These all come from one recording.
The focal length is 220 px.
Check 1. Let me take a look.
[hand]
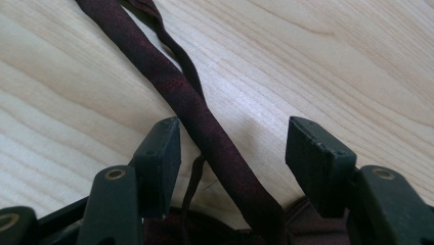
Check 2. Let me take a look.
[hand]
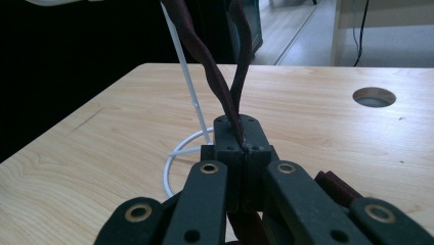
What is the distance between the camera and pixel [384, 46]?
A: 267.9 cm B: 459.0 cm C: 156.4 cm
C: 156.4 cm
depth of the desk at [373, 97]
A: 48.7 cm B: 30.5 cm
B: 30.5 cm
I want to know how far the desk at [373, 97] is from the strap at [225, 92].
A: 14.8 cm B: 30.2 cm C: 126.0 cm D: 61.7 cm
B: 30.2 cm
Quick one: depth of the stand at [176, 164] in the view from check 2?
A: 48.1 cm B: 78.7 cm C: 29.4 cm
C: 29.4 cm
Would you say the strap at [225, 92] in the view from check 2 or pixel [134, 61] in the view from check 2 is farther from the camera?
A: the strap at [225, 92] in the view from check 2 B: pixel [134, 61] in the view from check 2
B: pixel [134, 61] in the view from check 2
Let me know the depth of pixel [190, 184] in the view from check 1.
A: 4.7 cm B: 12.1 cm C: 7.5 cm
B: 12.1 cm
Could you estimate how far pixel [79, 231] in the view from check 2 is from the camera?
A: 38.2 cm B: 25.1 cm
B: 25.1 cm
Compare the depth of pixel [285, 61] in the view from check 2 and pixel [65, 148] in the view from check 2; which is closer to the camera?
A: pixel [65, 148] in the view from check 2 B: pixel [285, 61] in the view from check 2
A: pixel [65, 148] in the view from check 2
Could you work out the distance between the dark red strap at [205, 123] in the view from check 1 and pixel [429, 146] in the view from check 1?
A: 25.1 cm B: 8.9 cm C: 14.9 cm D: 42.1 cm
C: 14.9 cm
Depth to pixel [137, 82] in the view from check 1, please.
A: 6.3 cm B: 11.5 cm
B: 11.5 cm
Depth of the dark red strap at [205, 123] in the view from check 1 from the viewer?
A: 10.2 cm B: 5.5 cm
A: 10.2 cm
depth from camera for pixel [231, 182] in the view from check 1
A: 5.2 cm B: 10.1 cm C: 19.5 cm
B: 10.1 cm
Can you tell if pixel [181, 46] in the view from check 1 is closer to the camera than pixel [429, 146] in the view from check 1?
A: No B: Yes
B: Yes
